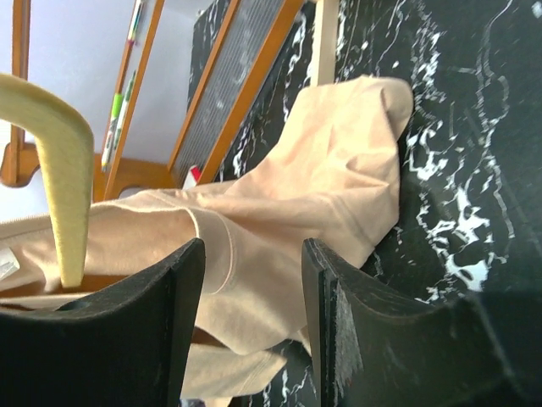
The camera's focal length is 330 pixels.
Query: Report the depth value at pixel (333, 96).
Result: 13.2 in
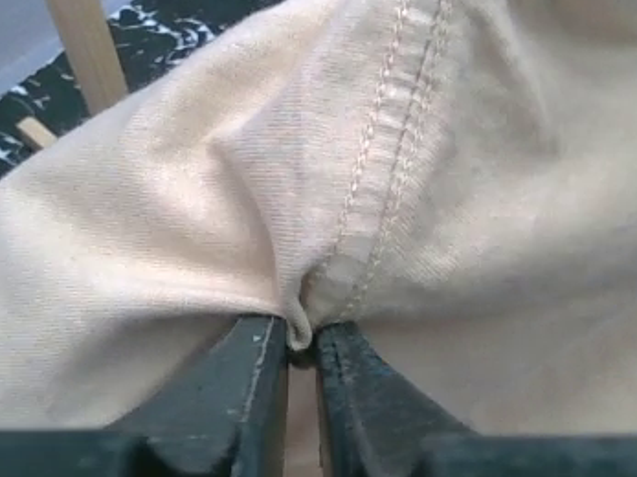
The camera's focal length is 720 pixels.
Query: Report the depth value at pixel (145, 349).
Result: 5.2 in
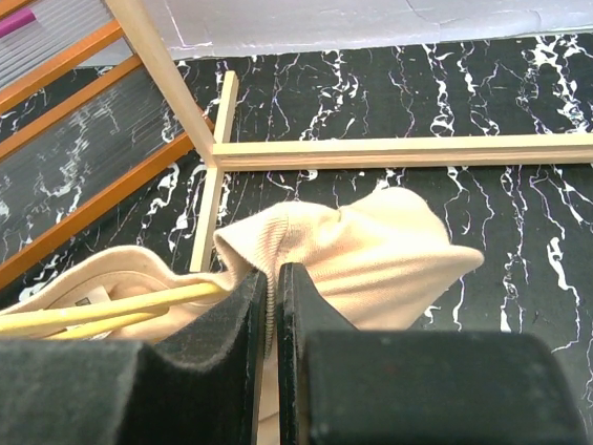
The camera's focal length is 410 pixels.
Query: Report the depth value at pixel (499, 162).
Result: 17.1 in
